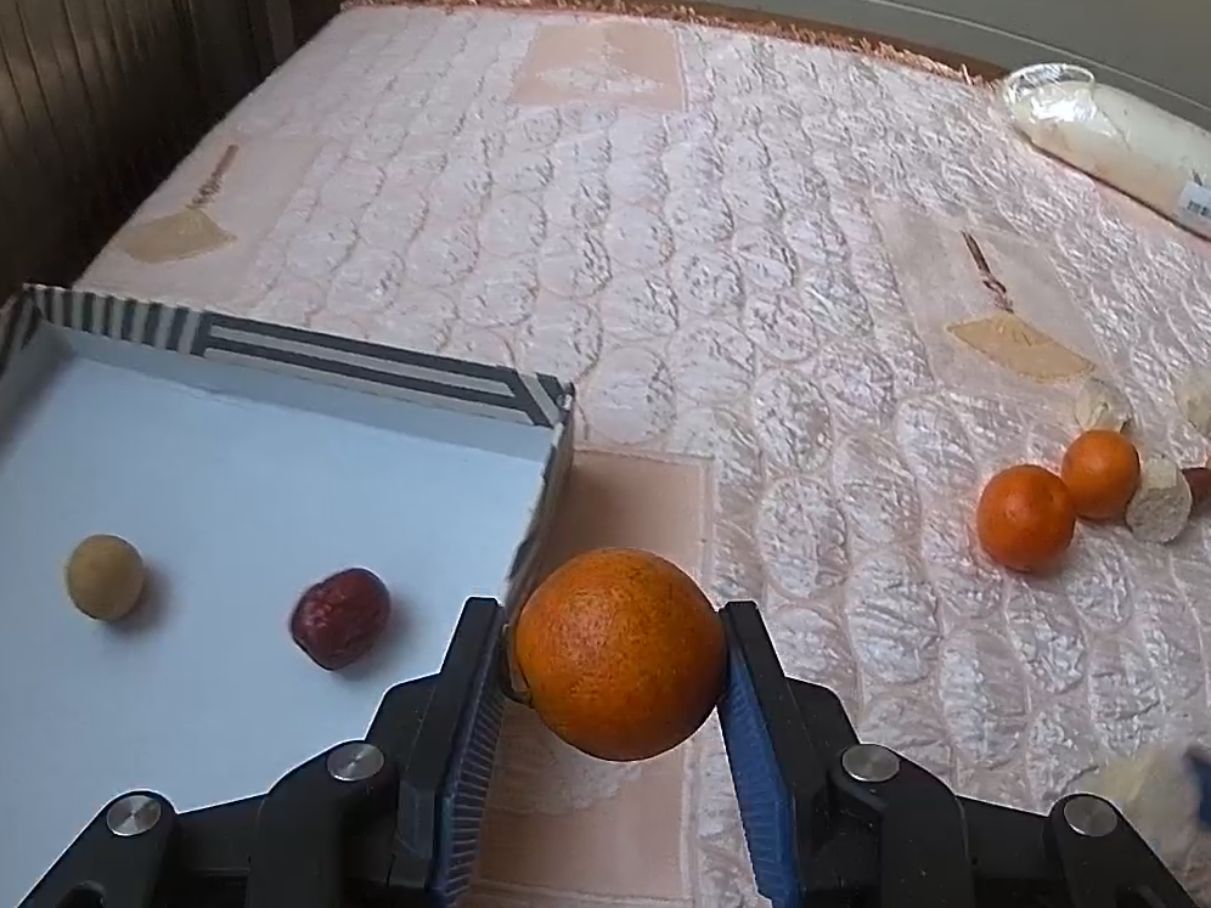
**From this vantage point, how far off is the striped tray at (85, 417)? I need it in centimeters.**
Its depth is about 23 cm.

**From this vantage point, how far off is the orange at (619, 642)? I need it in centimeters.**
Its depth is about 10 cm.

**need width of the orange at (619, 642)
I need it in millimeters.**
Close to 31 mm.

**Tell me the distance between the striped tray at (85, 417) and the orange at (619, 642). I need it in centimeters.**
They're about 24 cm apart.

